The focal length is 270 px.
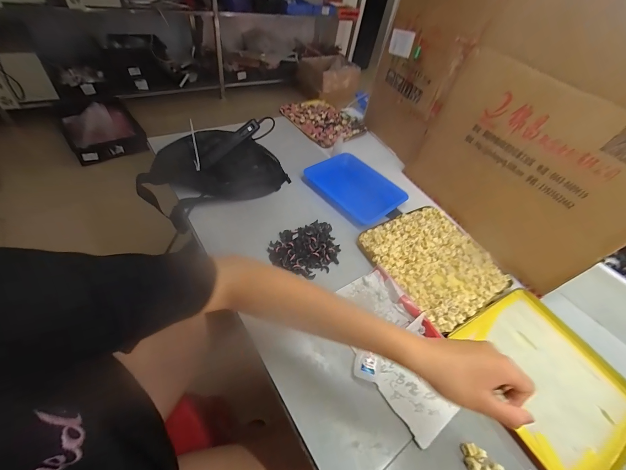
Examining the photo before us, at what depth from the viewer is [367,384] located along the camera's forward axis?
0.387m

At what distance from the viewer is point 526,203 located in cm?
53.4

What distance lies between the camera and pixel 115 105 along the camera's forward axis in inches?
64.61

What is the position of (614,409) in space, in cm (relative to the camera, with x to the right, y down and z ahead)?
(45.5, 26.4, 40.4)

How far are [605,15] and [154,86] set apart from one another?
7.721 ft

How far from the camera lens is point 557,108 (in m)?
0.461

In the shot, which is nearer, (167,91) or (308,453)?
(308,453)

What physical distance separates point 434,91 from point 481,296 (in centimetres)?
45.9

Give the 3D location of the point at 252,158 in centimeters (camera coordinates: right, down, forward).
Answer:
(-13.2, -16.7, 58.3)

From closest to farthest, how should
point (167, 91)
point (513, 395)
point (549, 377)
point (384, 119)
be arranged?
point (513, 395)
point (549, 377)
point (384, 119)
point (167, 91)

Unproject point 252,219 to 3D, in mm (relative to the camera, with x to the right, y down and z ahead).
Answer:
(-132, -34, 586)

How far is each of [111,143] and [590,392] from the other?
2.131 metres

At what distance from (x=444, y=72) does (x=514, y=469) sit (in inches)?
27.60

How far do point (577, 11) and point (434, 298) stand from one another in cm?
48.9

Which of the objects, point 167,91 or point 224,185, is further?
point 167,91

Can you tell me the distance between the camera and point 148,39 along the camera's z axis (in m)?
1.985

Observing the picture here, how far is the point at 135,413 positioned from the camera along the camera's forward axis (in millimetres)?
401

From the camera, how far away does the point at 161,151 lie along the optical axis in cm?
57.7

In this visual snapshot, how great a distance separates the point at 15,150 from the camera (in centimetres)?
143.7

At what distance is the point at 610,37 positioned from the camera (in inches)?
15.20

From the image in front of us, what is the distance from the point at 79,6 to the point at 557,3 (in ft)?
6.726

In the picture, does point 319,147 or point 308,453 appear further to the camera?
point 319,147

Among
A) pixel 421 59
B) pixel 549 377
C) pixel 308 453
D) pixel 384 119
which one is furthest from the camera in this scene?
pixel 384 119
